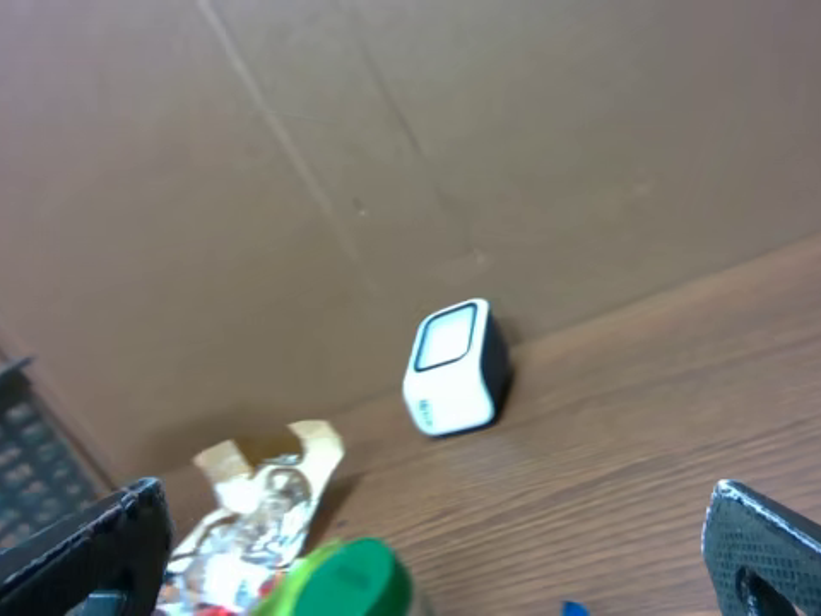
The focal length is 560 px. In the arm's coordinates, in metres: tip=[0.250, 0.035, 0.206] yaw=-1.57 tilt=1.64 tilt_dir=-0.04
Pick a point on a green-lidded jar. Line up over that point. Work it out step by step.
Green-lidded jar: at (348, 579)
Spot straight below the gripper: below the picture
Gap right in the picture ~ -0.135 m
Gap up in the picture ~ 0.162 m
Picture right, in the arm's axes = (cos(yaw), sin(yaw)) = (cos(-1.57), sin(-1.57)) = (0.001, -1.000)
Picture up, in the arm's axes = (-sin(yaw), cos(yaw)) = (1.000, 0.001)
Move = gap right * picture right + gap up * picture up = -0.135 * (0.001, -1.000) + 0.162 * (1.000, 0.001) = (0.162, 0.135) m
Target = tip + move = (0.250, 0.035) + (0.162, 0.135) = (0.412, 0.170) m
Length of the move = sqrt(0.162**2 + 0.135**2) = 0.211 m
Lined up to begin with (within 0.02 m)? 0.211 >= 0.02, so no
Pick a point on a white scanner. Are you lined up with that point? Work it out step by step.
White scanner: at (454, 370)
Spot straight below the gripper: below the picture
Gap right in the picture ~ -0.073 m
Gap up in the picture ~ 0.404 m
Picture right, in the arm's axes = (cos(yaw), sin(yaw)) = (cos(-1.57), sin(-1.57)) = (0.001, -1.000)
Picture up, in the arm's axes = (-sin(yaw), cos(yaw)) = (1.000, 0.001)
Move = gap right * picture right + gap up * picture up = -0.073 * (0.001, -1.000) + 0.404 * (1.000, 0.001) = (0.404, 0.073) m
Target = tip + move = (0.250, 0.035) + (0.404, 0.073) = (0.654, 0.108) m
Length of the move = sqrt(0.404**2 + 0.073**2) = 0.411 m
Lined up (within 0.02 m)? 0.411 >= 0.02, so no
